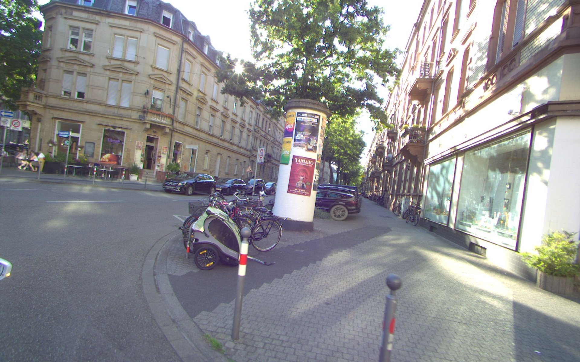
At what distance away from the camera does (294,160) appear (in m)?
9.73

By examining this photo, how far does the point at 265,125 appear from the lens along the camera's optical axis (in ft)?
167

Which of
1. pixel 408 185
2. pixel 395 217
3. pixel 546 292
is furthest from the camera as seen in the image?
pixel 408 185

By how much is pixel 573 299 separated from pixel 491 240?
3.02 meters

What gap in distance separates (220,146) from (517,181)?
30748 millimetres

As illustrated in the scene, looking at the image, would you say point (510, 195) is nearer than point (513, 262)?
No

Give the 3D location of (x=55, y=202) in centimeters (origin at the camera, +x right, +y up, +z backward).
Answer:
(-742, -40, -937)

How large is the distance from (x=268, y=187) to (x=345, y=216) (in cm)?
2047

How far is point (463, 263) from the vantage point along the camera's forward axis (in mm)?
7218

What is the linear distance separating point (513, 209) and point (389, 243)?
3584 mm

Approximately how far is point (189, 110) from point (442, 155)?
23.3 meters

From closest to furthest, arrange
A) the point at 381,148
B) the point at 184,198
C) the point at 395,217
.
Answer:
the point at 184,198
the point at 395,217
the point at 381,148

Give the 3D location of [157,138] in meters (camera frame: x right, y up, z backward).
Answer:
(-11.36, 4.16, -25.34)

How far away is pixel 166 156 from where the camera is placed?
84.4 ft

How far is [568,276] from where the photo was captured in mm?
5211

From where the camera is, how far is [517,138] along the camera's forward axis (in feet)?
27.5

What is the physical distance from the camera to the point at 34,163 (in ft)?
64.4

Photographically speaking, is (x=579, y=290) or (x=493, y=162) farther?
(x=493, y=162)

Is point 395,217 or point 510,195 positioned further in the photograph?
point 395,217

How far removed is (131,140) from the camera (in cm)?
2409

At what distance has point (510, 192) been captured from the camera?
29.5ft

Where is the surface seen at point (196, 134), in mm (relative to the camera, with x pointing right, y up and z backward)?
(-9552, 5268, -30164)

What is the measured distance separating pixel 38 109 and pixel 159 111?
8883 mm
